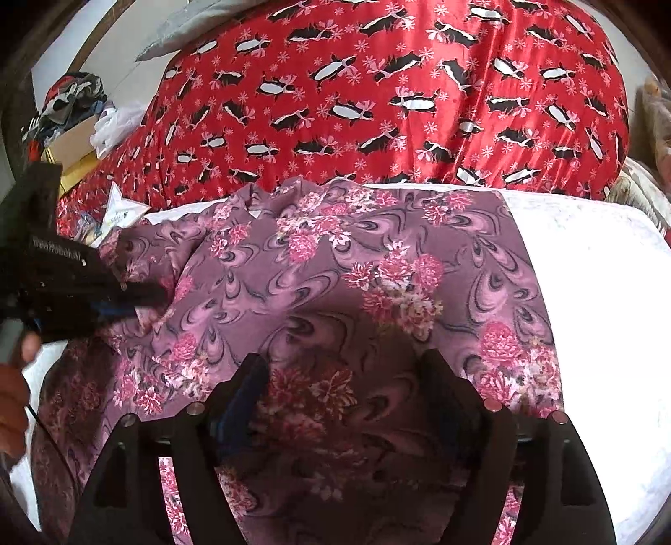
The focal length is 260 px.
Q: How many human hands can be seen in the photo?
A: One hand
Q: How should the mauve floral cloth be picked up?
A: Pinch an edge and lift gently
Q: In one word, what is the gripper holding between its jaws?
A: Nothing
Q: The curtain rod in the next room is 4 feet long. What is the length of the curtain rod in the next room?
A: 4 feet
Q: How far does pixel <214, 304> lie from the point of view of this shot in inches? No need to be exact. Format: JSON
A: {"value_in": 6}
